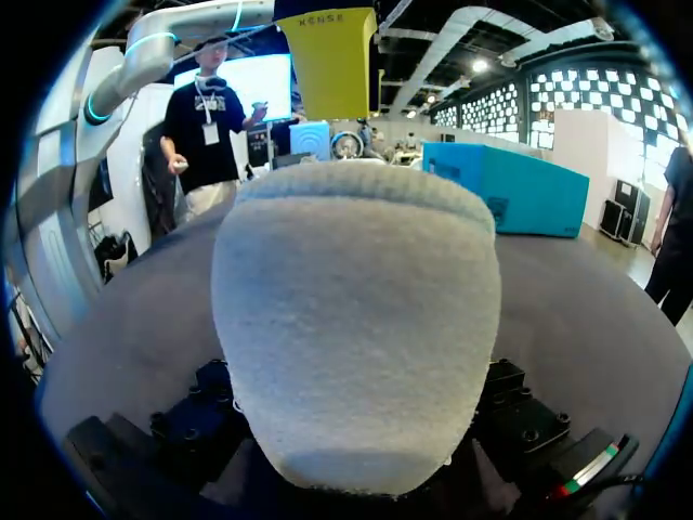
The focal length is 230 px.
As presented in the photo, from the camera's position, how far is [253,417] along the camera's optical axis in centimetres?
4.7

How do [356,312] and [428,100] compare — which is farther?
[428,100]

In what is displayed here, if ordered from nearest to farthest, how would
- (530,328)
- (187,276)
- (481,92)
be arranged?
(530,328) < (187,276) < (481,92)

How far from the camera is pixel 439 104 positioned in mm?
5828

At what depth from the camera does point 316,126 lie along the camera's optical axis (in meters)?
2.61

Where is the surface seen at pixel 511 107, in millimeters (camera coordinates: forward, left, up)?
(4023, -4039, 4276)

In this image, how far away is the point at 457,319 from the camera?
0.04 meters

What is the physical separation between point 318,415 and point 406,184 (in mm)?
54

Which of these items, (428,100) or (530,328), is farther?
(428,100)

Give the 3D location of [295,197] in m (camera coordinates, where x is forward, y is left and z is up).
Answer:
(0.043, 0.013, 0.014)

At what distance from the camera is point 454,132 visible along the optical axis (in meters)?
5.41

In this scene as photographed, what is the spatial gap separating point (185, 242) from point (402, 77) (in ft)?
25.88

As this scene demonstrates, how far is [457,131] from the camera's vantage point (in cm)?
535.9

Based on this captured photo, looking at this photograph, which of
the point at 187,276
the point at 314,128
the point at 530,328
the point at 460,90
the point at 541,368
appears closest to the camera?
the point at 541,368

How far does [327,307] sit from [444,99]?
829.6cm

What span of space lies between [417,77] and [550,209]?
24.320ft

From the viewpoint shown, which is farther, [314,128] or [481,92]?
[481,92]

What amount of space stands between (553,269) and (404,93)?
304.57 inches

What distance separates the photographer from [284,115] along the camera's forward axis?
4.795 ft

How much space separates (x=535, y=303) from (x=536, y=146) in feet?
21.41

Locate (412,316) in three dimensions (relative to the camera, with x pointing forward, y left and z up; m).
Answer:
(0.042, -0.010, -0.010)

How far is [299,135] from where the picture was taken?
8.745 feet

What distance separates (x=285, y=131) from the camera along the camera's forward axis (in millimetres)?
2986
